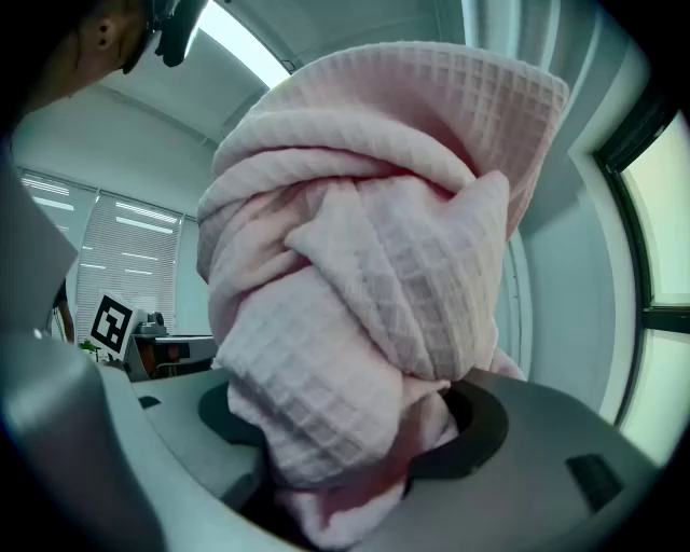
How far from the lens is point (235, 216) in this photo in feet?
0.259

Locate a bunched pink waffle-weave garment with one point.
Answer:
[367, 249]

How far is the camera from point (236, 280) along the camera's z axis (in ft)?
0.248

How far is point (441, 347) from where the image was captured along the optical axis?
61mm

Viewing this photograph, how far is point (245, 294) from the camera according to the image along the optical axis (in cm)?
7.9

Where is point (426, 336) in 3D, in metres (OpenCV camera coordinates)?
(0.034, 0.026, 0.062)

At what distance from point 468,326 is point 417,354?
0.026 metres

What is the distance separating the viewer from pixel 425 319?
62mm

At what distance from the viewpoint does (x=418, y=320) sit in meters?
0.063

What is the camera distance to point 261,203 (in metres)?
0.081

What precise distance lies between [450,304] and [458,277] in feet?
0.036

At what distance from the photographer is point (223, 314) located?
8.4 cm

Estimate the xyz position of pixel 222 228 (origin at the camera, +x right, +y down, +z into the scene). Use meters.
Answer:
(-0.073, -0.027, 0.081)
